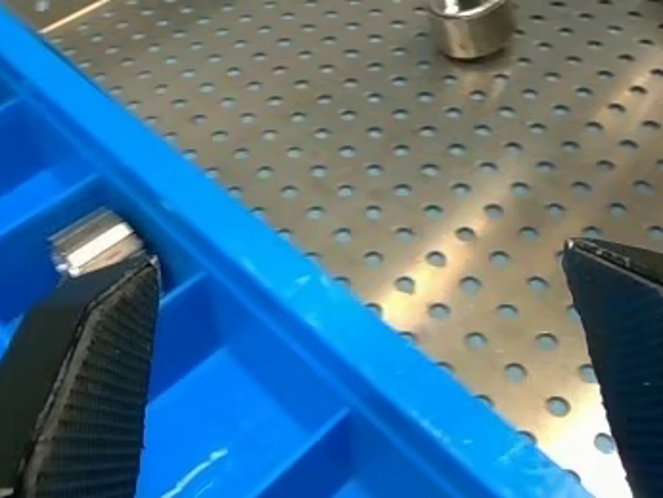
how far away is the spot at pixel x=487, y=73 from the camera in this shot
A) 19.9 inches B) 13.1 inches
B

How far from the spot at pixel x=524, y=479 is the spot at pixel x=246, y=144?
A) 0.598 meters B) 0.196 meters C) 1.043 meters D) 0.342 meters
B

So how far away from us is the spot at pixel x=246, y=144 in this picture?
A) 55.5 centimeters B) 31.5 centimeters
B

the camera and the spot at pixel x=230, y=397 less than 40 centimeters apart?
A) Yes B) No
A

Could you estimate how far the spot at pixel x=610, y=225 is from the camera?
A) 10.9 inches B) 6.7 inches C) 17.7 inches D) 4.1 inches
A

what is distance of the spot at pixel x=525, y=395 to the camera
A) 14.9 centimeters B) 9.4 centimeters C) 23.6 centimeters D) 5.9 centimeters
C

